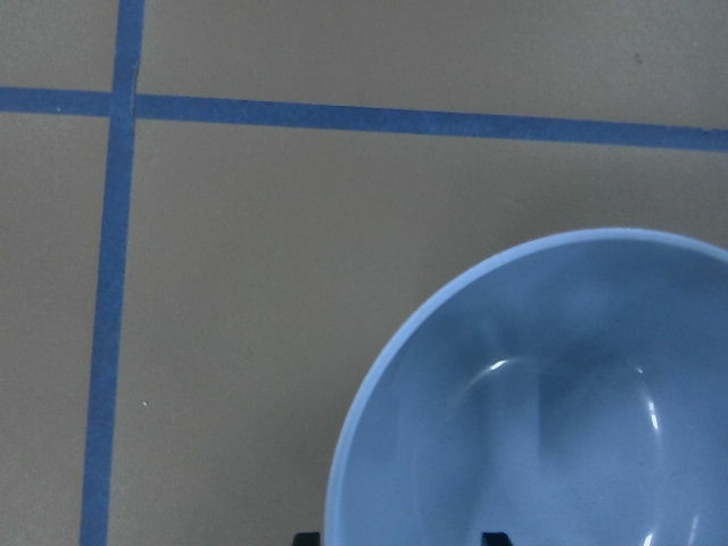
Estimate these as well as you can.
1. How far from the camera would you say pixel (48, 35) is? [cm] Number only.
20.6
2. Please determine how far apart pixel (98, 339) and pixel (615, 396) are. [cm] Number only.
19.6
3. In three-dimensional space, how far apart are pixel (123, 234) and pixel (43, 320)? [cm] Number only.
4.4
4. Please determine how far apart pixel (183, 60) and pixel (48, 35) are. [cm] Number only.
5.4
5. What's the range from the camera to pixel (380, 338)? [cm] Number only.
20.5
